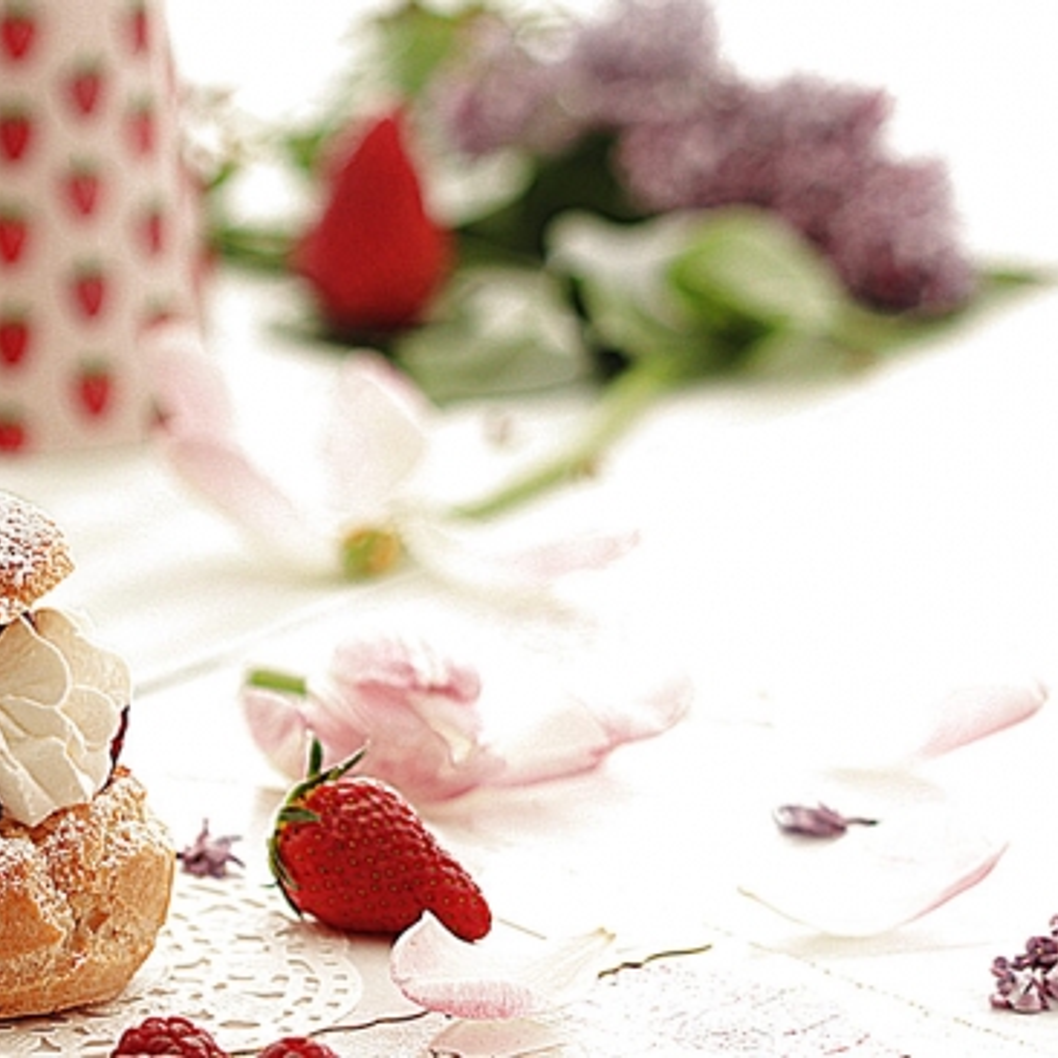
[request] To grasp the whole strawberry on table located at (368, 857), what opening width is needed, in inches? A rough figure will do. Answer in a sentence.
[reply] Edge to edge, the whole strawberry on table located at (368, 857) spans 1 inch.
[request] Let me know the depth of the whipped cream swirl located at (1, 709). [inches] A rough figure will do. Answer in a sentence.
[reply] The whipped cream swirl located at (1, 709) appears at a camera distance of 30 inches.
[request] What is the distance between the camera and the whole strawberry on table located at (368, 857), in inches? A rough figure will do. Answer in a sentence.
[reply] The whole strawberry on table located at (368, 857) has a depth from the camera of 30 inches.
